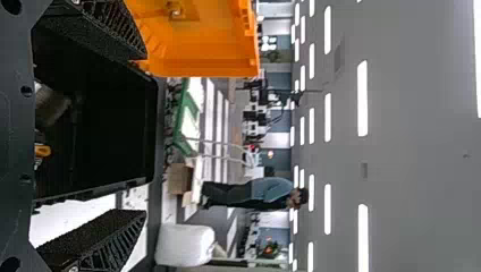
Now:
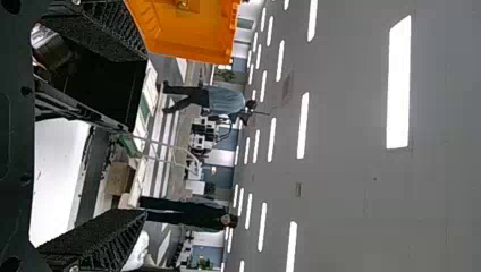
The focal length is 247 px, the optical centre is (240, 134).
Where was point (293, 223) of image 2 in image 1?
[362, 206]
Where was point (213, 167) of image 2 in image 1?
[270, 151]
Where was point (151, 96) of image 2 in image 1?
[197, 95]
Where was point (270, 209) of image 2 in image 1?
[335, 191]
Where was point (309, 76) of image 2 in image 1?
[363, 42]
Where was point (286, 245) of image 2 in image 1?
[356, 229]
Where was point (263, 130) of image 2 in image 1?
[317, 109]
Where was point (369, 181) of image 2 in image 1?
[456, 159]
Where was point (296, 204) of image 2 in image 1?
[363, 186]
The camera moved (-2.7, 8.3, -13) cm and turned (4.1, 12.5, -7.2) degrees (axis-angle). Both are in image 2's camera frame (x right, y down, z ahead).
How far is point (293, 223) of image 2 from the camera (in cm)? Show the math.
Match in image 1: (362, 206)
Lens distortion: small
With the camera's turn undone = (362, 206) rotated by (-4.1, -12.5, 7.2) degrees = (293, 230)
Parallax in y = 230 - 223 = 7 px, too small to triangulate
Estimated depth ≈ 451.3 cm
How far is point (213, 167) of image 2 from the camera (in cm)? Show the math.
Match in image 1: (270, 151)
Lens distortion: small
With the camera's turn undone = (270, 151) rotated by (-4.1, -12.5, 7.2) degrees = (213, 169)
Parallax in y = 169 - 167 = 2 px, too small to triangulate
Estimated depth ≈ 1175.6 cm
